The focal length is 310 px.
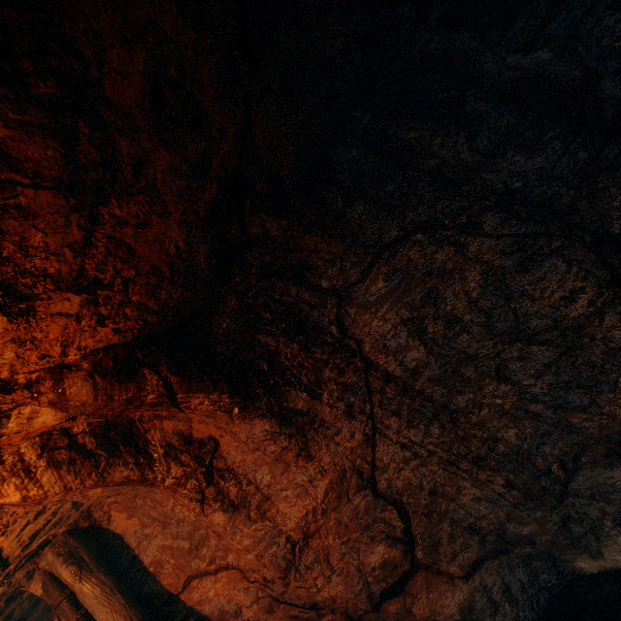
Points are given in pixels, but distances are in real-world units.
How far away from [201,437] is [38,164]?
2973 mm

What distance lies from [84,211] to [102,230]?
17 centimetres

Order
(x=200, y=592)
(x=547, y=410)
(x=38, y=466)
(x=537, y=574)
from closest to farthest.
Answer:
(x=38, y=466) → (x=547, y=410) → (x=537, y=574) → (x=200, y=592)

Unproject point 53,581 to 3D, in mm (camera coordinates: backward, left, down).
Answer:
(-3584, 2962, 3130)

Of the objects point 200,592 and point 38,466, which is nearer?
point 38,466

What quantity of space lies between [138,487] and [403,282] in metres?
3.91

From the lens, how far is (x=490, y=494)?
3.14m

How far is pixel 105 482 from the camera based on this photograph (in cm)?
308

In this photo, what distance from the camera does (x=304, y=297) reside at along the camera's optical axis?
3566 mm

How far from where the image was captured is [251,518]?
3373 mm

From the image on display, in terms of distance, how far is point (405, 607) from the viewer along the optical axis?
322 centimetres

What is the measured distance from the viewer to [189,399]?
10.3ft

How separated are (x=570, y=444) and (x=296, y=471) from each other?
2.60 meters

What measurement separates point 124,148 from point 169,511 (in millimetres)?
3983

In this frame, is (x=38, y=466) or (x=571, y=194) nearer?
(x=38, y=466)

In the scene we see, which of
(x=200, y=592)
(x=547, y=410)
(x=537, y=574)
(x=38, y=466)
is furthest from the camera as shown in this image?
(x=200, y=592)

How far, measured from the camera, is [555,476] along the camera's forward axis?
2891 mm

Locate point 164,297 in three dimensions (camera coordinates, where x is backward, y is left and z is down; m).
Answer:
(-2.72, 1.28, -0.11)

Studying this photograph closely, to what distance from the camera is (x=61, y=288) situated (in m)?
2.01

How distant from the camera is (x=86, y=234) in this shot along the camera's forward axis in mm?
1985

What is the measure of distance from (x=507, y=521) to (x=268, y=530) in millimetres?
2462

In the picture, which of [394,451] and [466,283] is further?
[394,451]

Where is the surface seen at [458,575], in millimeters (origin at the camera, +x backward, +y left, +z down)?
(-3180, -1515, 2718)
